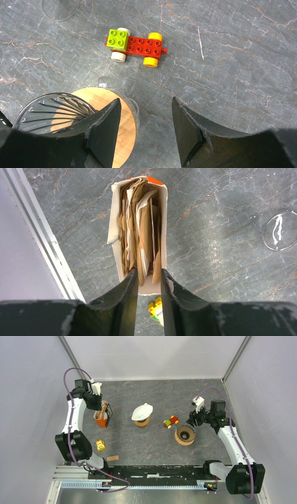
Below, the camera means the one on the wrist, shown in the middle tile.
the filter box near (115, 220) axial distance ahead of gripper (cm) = 6
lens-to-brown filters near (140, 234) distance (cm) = 18
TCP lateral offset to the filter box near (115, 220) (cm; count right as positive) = -4
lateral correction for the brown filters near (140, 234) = left
